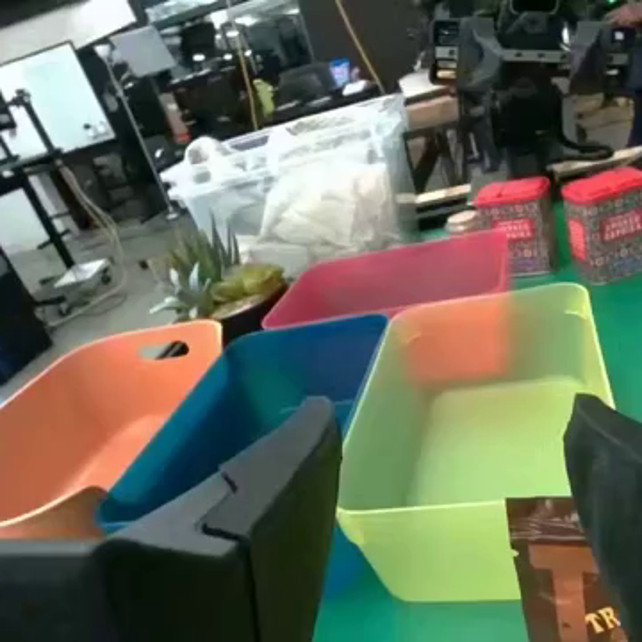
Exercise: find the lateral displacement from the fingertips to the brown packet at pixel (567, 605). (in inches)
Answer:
Right 1.4 in
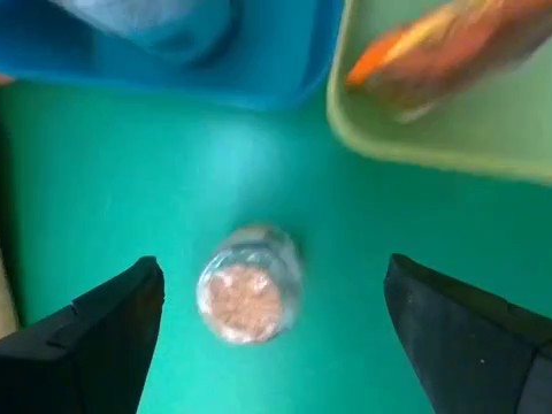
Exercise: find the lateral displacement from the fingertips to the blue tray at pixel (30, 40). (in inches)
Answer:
Left 3.8 in
